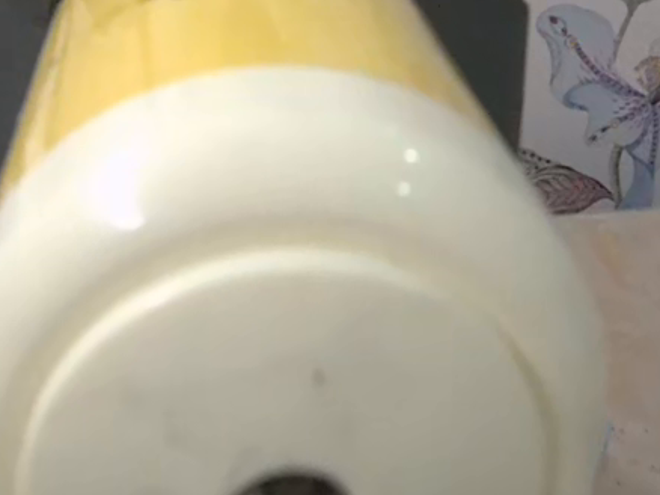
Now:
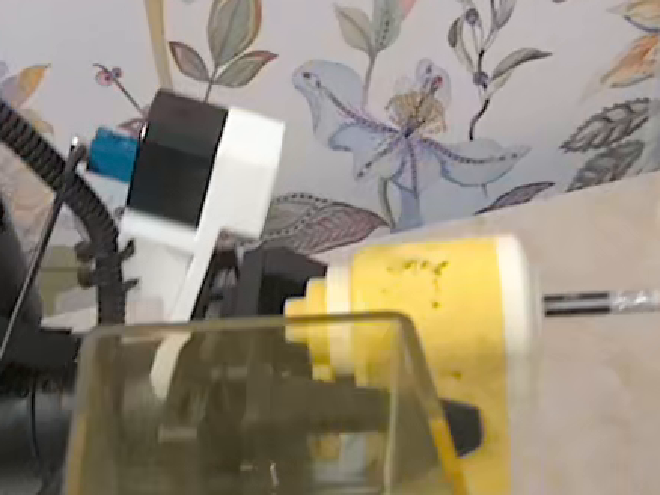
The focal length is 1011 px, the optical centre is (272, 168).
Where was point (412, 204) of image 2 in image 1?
[645, 179]
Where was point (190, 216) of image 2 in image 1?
moved
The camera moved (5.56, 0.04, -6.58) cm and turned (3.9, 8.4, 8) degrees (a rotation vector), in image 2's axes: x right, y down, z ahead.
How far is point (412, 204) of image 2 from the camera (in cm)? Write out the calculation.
In image 1: (645, 179)
Lens distortion: small
With the camera's turn undone = (645, 179) rotated by (-3.9, -8.4, -8) degrees = (488, 206)
Shift in x = 488 - 412 = 76 px
Pixels from centre = 488 - 272 = 216 px
Depth = (focal length * move right - pixels from centre * move ahead) / shift = (1011 * 5.56 - 216 * (-6.58)) / 76 = (5621.16 - (-1421.28)) / 76 = 7042.44 / 76 = 92.7 cm
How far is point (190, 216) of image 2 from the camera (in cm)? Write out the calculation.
In image 1: it moved, so can't triangulate
Depth: about 31.6 cm
